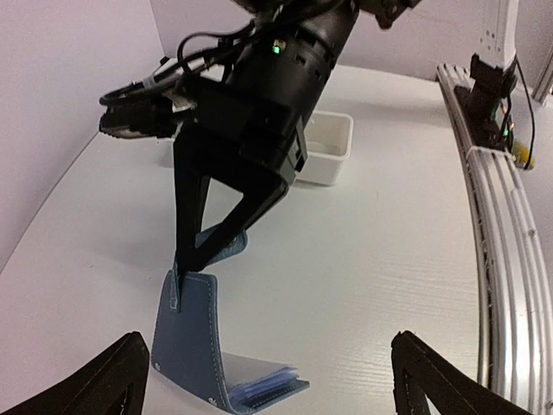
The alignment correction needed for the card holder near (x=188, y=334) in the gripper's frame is 4.9 cm to the left and 5.7 cm down.
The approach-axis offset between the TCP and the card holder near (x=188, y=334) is 5.4 cm.
